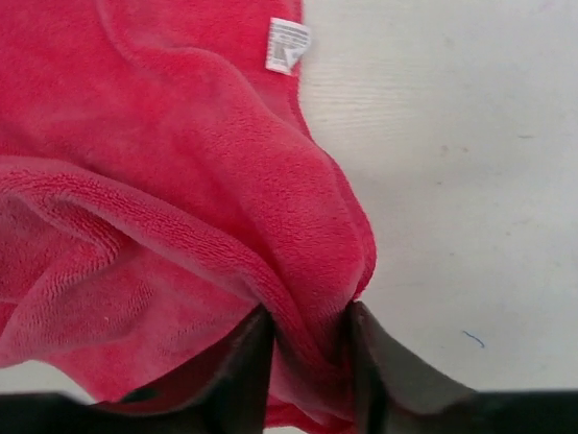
left or right from the fingertips to the white tag: Left.
range to the pink towel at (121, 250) from gripper tips: 8.5 cm.
fingertip advance needed to reach the white tag: 13.4 cm.
